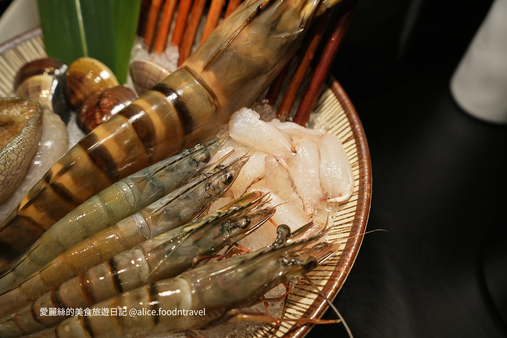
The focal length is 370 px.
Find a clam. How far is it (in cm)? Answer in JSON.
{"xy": [44, 84], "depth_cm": 22.3}
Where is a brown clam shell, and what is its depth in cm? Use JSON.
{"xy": [103, 106], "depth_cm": 21.4}
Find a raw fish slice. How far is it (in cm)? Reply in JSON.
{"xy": [307, 174], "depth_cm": 19.7}
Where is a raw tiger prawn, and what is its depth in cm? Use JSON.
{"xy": [198, 295], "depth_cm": 14.6}
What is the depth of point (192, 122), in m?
0.19
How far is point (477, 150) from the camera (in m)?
0.26
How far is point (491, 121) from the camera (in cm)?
26.3
